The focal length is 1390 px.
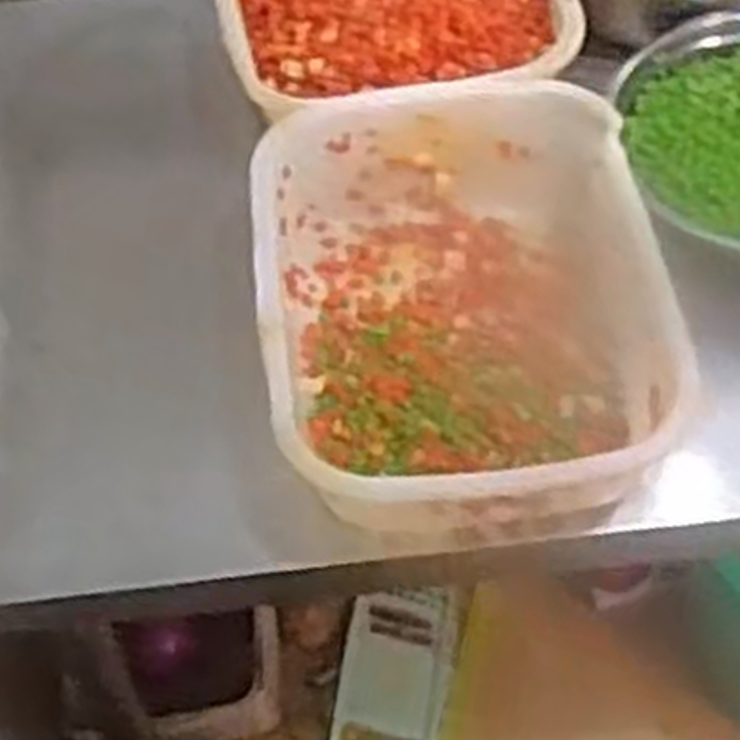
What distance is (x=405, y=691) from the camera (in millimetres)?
1415

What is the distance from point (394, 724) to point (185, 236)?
60.9cm

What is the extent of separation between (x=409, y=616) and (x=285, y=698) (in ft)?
0.504

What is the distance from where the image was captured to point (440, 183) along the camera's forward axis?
3.425 feet

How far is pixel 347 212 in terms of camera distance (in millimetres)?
1039

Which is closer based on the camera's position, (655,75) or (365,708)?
(655,75)

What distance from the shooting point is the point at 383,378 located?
94.8cm

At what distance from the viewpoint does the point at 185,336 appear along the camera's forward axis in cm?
102.7

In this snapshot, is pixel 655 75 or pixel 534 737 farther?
pixel 534 737

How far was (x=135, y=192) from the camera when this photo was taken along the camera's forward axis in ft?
3.533

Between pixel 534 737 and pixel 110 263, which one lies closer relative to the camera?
pixel 110 263

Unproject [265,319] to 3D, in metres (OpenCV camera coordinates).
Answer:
(-0.065, -0.031, 0.866)

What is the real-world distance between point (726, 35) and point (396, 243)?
0.984 feet

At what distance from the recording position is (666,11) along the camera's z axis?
1.134m

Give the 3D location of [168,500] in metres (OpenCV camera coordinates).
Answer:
(-0.143, 0.093, 0.981)

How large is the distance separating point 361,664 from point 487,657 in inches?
5.11

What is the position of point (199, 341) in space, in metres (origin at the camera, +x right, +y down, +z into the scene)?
(-0.125, -0.020, 1.022)

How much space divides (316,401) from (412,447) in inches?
2.94

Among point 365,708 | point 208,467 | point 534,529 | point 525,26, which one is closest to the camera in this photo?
point 534,529

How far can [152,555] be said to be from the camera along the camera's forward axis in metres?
0.964

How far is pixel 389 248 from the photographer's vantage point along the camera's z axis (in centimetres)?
104.5

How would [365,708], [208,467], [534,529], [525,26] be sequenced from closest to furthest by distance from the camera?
[534,529], [208,467], [525,26], [365,708]

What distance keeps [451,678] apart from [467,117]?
648 millimetres
